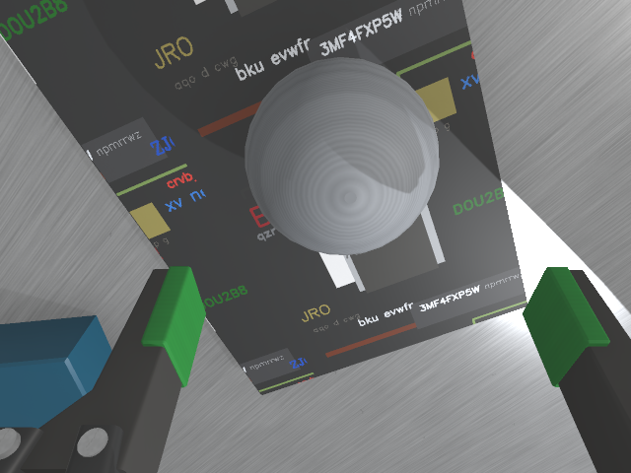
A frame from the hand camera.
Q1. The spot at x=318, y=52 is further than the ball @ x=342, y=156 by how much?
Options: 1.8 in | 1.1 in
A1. 1.8 in

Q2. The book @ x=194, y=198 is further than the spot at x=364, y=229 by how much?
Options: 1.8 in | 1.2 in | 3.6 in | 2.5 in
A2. 2.5 in

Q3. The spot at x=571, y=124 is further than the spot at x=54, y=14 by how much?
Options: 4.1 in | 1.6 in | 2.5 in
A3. 1.6 in

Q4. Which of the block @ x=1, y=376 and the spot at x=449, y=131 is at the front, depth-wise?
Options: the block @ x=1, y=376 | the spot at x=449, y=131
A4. the spot at x=449, y=131

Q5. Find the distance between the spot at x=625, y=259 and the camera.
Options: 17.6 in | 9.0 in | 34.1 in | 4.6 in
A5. 9.0 in

